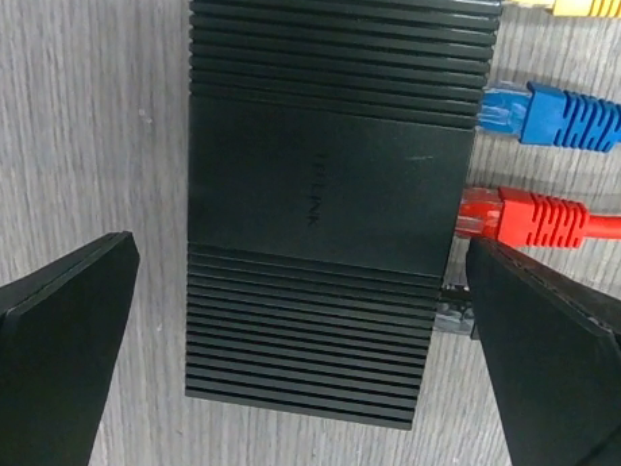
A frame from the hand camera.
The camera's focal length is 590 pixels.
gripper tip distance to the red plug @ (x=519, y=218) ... 5.5 cm.
